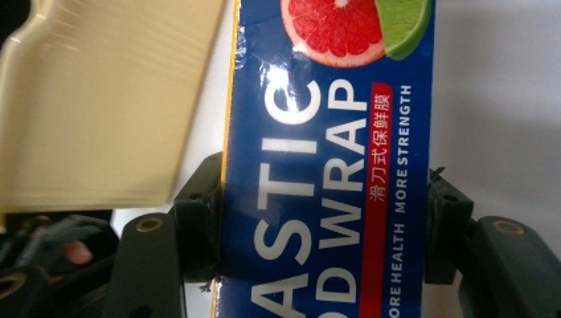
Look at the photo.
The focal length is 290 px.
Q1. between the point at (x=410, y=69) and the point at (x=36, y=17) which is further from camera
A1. The point at (x=36, y=17) lies farther out.

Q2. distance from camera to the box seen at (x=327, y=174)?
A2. It's about 7.9 cm away.

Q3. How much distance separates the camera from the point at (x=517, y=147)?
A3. It's 12.1 cm away.

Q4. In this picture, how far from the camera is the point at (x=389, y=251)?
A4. 7.7 cm or so.

